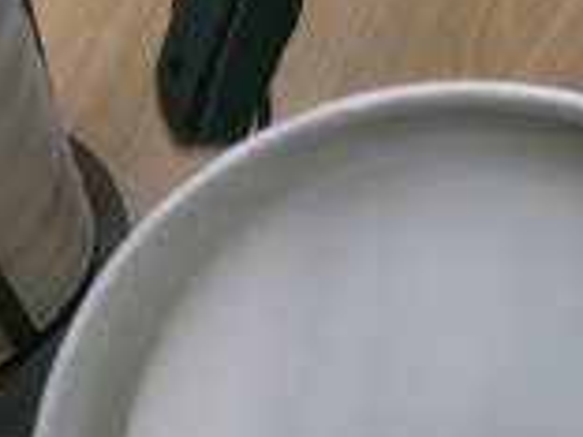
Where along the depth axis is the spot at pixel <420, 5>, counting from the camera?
roughly 31.3 cm
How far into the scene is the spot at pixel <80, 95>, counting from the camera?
roughly 27.7 cm
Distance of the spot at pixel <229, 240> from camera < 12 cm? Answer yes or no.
yes
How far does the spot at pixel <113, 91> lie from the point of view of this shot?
roughly 27.9 cm
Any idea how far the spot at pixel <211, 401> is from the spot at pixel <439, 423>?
roughly 2.1 cm
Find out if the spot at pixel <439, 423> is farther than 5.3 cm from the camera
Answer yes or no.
yes
